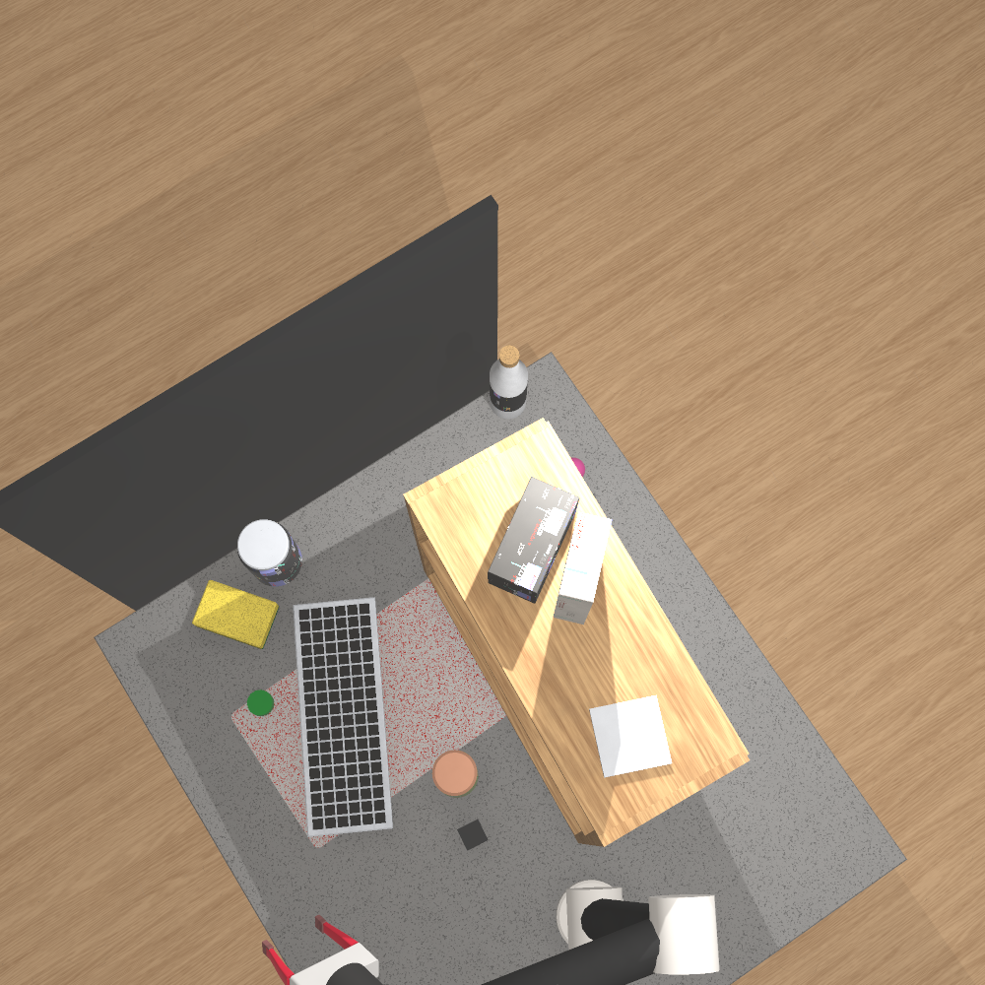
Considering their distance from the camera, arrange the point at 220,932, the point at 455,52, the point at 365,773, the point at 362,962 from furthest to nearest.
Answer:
the point at 455,52 > the point at 220,932 > the point at 365,773 > the point at 362,962

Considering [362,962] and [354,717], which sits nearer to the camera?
[362,962]

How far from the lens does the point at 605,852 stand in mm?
2118

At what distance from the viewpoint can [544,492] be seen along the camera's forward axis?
1643mm

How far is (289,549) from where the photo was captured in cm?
210.5

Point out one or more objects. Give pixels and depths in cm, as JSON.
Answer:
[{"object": "sponge", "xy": [235, 614], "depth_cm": 217.4}, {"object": "box", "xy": [533, 540], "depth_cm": 162.9}]

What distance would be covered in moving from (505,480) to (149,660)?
777 millimetres

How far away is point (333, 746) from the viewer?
2140 mm

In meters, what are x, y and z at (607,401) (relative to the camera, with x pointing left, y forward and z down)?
(-0.251, 3.032, -0.199)

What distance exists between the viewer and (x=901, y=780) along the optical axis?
2839 mm

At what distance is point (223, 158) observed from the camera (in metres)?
3.17

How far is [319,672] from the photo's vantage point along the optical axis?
216.7 cm

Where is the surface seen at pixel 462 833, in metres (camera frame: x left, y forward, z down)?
(0.045, 2.091, 0.514)

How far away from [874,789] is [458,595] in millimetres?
1300

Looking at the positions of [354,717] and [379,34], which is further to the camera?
[379,34]

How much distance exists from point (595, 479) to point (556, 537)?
63.8 cm

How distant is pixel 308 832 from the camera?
211.2 centimetres

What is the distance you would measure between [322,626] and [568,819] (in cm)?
48.4
